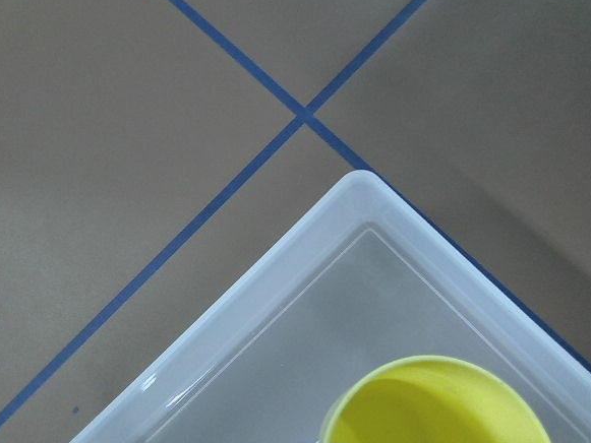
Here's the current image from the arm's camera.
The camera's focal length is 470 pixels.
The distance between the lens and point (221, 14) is 44.4 centimeters.
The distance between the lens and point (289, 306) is 37.8 centimeters.
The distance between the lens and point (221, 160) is 41.6 centimeters.
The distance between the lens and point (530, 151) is 36.6 centimeters.
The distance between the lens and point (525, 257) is 35.2 centimeters.
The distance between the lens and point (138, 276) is 41.1 centimeters.
